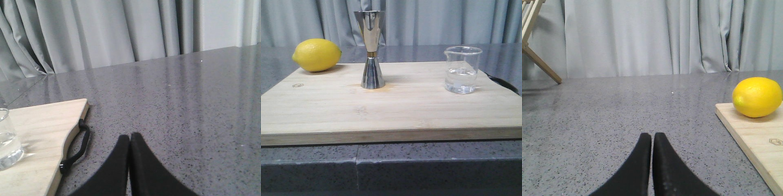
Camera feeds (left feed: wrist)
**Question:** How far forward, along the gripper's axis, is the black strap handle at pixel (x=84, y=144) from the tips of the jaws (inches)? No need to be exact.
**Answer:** Roughly 5 inches.

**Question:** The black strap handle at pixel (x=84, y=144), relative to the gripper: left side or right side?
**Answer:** Left.

